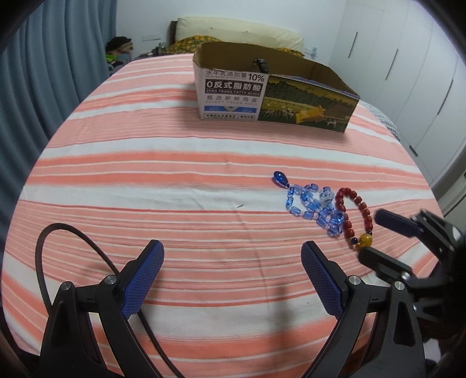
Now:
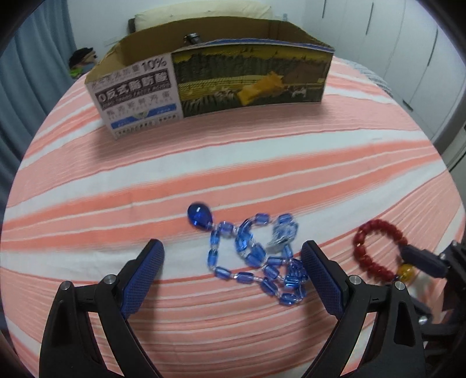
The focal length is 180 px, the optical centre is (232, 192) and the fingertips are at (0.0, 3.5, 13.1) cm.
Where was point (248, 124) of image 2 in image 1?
[300, 136]
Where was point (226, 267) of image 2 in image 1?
[298, 208]
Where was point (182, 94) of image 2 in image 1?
[263, 104]
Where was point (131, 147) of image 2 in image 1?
[217, 128]
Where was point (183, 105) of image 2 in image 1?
[261, 112]
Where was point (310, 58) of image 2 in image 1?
[344, 101]
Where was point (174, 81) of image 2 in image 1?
[262, 94]
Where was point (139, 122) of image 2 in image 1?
[226, 112]
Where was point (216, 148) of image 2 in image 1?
[283, 145]
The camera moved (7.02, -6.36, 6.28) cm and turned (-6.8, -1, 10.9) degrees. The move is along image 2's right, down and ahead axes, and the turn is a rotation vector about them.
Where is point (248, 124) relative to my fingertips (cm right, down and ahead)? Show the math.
In image 1: (300, 136)
Lens distortion: too large to triangulate
Estimated depth ≈ 17.4 cm
Right of the camera ≈ 1.7 cm
Down from the camera ≈ -7.0 cm
From the fingertips = (right, down, depth) − fingertips = (1.7, -7.0, 17.4) − (0.0, 3.5, 13.1) = (1.7, -10.5, 4.3) cm
Would closing now pinch that exact spot? no
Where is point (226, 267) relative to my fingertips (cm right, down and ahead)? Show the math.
In image 1: (298, 208)
Lens distortion: small
With the camera's turn undone = (298, 208) rotated by (6.8, 1, -10.9) degrees = (301, 174)
Shift in y = 174 − 267 = -93 px
Pixels from centre = 174 − 192 = -18 px
Depth = (focal length × move down − pixels from centre × move ahead) / shift = (180 × (-6.36) − (-18) × 6.28) / (-93) = (-1144.8 − (-113.04)) / (-93) = -1031.76 / (-93) = 11.1 cm
Right of the camera ≈ -0.3 cm
Down from the camera ≈ 4.9 cm
From the fingertips = (right, down, depth) − fingertips = (-0.3, 4.9, 11.1) − (0.0, 3.5, 13.1) = (-0.3, 1.4, -2.0) cm
Would closing now pinch that exact spot? yes
